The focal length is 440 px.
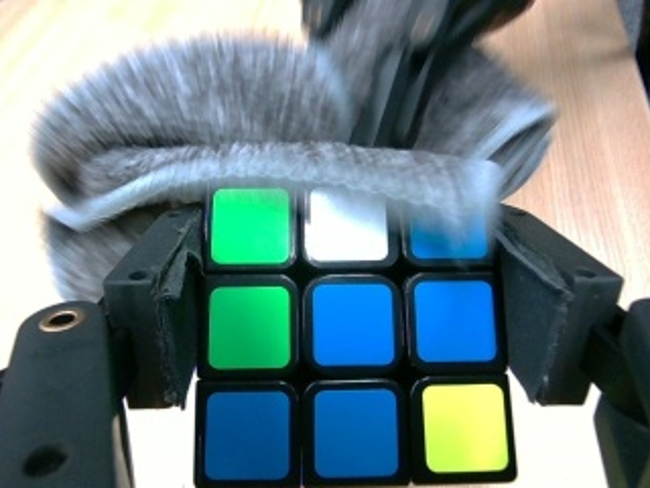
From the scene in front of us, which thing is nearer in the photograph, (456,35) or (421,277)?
(421,277)

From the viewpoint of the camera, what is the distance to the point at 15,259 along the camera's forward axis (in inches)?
10.20

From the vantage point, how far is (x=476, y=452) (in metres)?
0.08

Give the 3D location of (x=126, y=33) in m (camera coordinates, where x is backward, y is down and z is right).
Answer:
(-0.384, -0.186, -0.176)

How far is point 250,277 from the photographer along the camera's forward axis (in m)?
0.09

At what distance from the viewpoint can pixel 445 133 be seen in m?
0.14

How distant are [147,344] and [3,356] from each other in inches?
8.18

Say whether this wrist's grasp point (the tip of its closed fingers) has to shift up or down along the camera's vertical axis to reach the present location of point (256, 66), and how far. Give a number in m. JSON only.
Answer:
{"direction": "up", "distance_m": 0.048}

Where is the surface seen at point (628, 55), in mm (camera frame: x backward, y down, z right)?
(-255, -108, 174)

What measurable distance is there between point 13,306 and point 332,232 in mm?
233

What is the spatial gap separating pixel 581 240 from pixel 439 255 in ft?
0.47

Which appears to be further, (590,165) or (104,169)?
(590,165)

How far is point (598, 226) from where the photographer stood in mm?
200

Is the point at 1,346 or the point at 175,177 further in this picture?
the point at 1,346

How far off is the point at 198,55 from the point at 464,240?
0.08 metres

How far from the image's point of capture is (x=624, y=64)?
25.2 cm

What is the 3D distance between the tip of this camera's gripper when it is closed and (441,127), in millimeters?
56

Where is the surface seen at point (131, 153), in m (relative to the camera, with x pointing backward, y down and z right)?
(-0.111, -0.023, -0.050)

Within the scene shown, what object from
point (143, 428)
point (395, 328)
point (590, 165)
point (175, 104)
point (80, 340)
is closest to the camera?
point (80, 340)

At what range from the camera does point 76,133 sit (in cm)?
10.7

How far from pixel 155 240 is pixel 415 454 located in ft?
0.20

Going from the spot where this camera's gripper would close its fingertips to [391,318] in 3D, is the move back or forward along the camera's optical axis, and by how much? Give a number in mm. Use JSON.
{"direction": "back", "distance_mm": 25}

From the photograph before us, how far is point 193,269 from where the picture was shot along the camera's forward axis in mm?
88

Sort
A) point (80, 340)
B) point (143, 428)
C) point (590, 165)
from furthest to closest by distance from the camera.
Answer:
point (590, 165) → point (143, 428) → point (80, 340)

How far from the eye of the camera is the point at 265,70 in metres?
0.11

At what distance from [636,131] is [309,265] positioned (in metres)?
0.22

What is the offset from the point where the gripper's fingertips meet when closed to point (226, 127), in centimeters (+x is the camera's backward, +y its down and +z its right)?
(-0.1, -3.2, -3.2)
